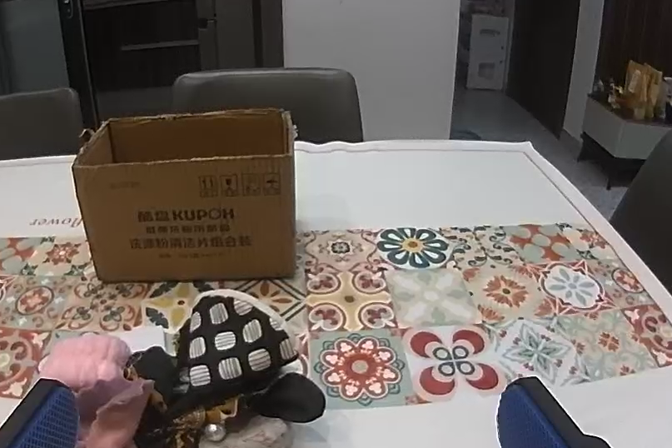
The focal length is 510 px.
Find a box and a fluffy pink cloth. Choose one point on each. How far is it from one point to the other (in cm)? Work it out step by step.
Box: pixel (180, 197), depth ~ 51.4 cm
Fluffy pink cloth: pixel (87, 363), depth ~ 38.5 cm
Difference across the image ~ 15.1 cm
Depth difference = 51.4 - 38.5 = 12.9 cm
Total distance = sqrt(difference across the image**2 + depth difference**2) = sqrt(15.1**2 + 12.9**2) = 19.9 cm
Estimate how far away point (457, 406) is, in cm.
41.5
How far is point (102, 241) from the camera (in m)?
0.542
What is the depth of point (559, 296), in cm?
53.1
